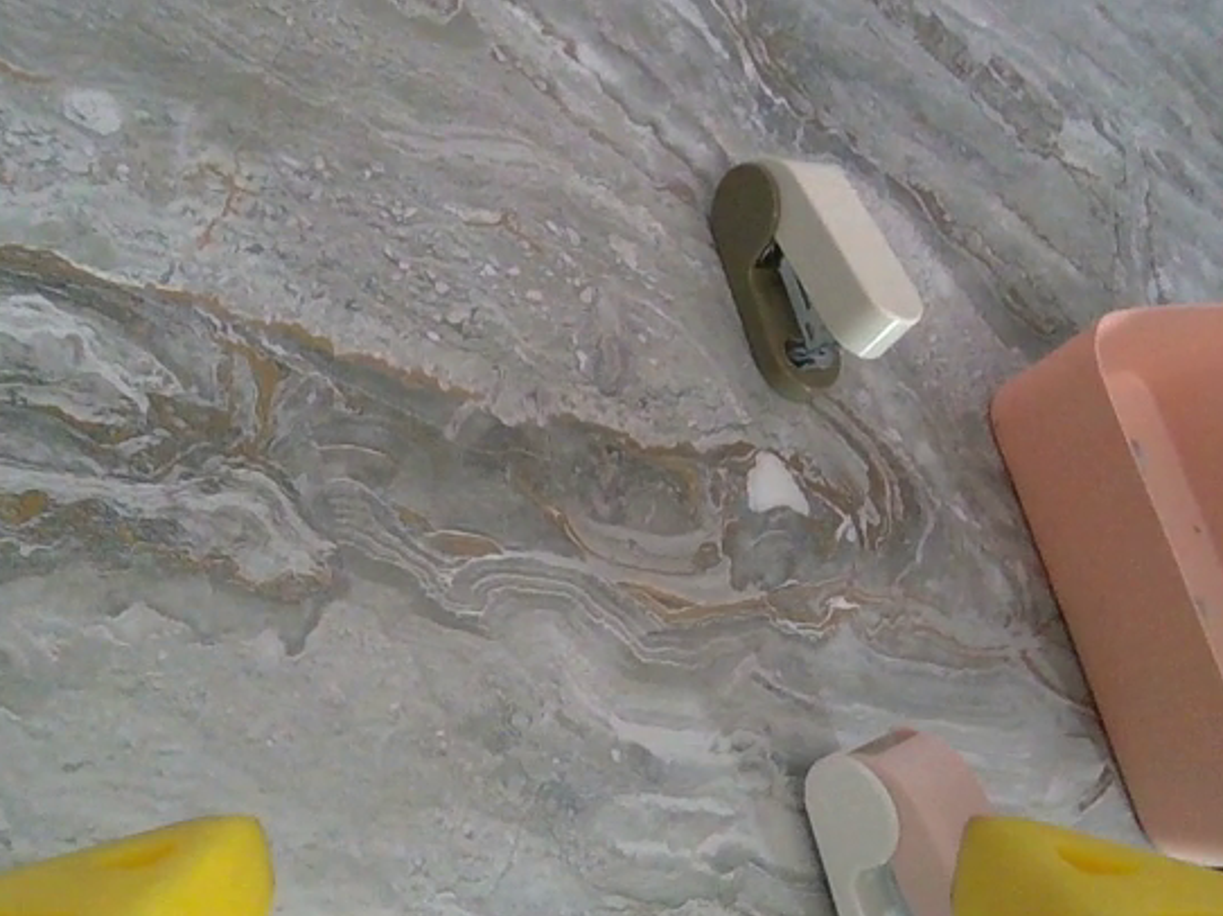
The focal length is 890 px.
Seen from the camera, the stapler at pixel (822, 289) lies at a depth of 232 millimeters.
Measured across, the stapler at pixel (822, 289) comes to 42 millimeters.
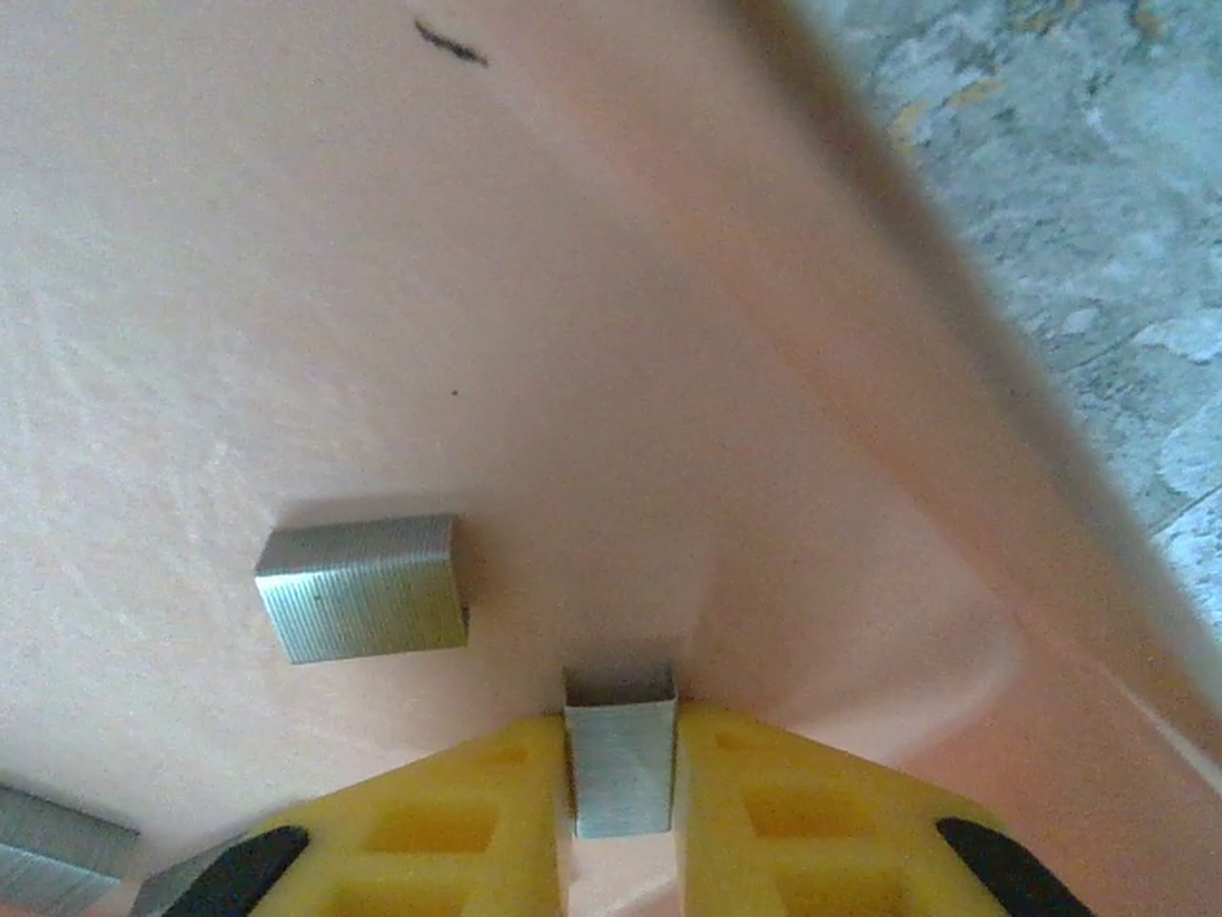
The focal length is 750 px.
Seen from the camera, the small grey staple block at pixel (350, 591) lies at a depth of 69 millimeters.
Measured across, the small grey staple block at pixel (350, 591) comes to 18 millimeters.
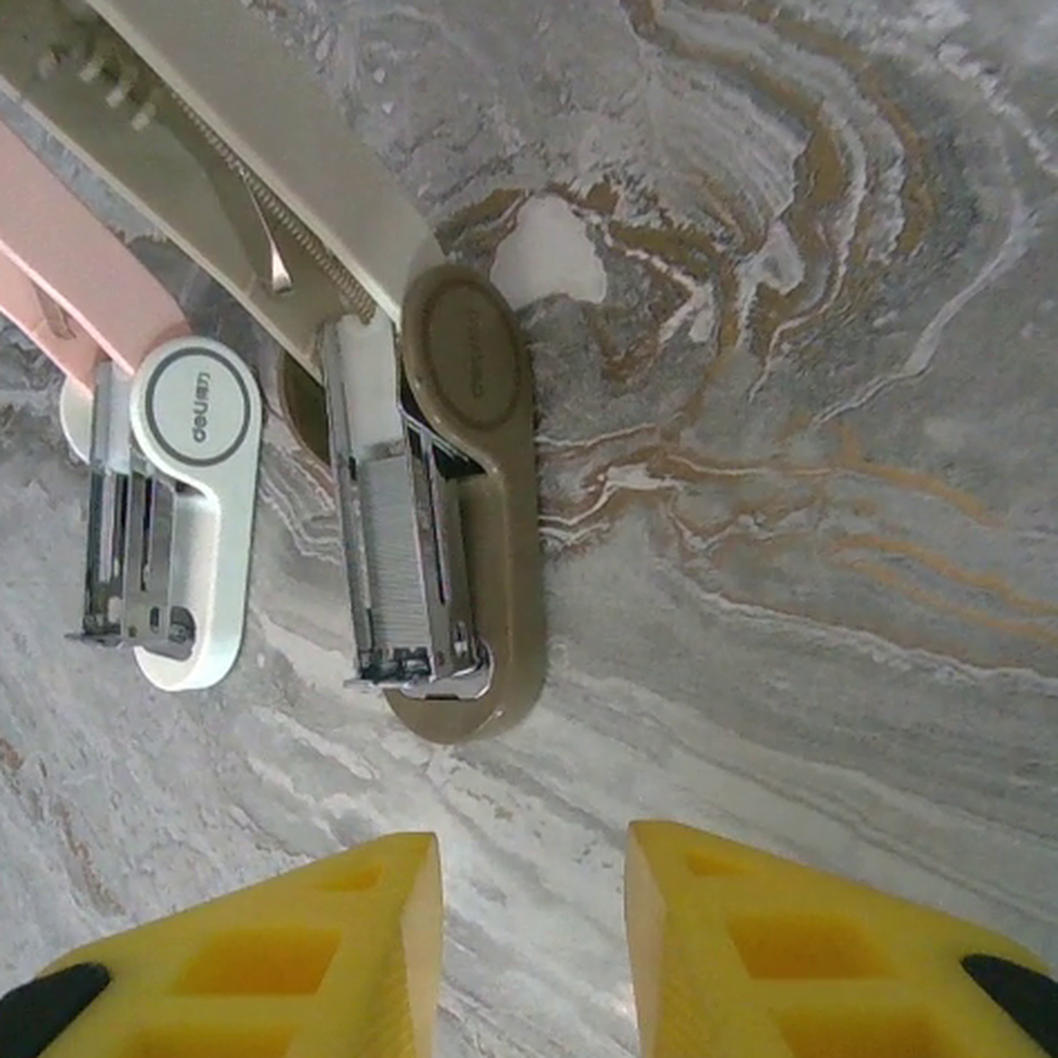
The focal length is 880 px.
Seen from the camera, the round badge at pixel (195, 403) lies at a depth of 154 millimeters.
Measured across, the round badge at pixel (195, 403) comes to 19 millimeters.
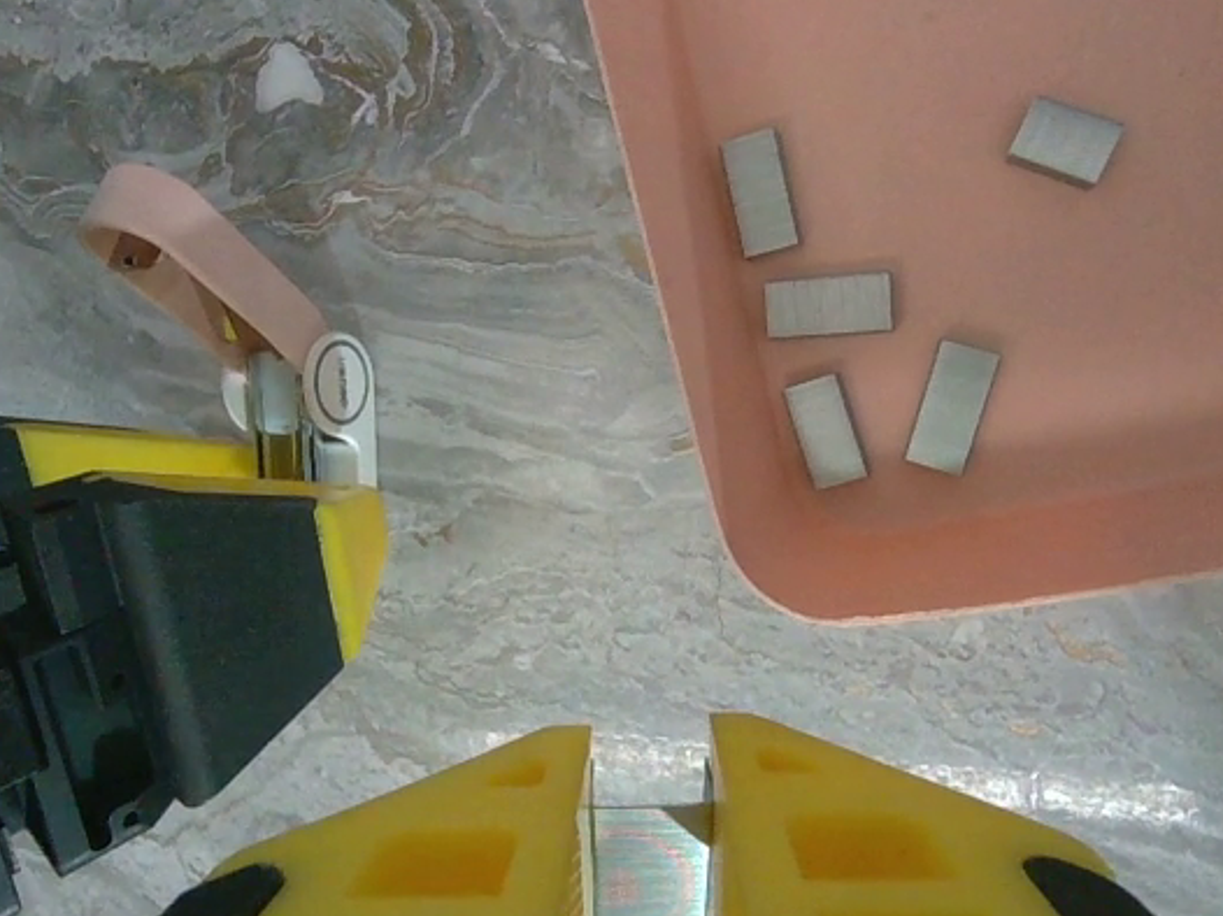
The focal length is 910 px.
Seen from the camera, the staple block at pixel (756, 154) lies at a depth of 199 millimeters.
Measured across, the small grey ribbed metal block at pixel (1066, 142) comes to 17 millimeters.
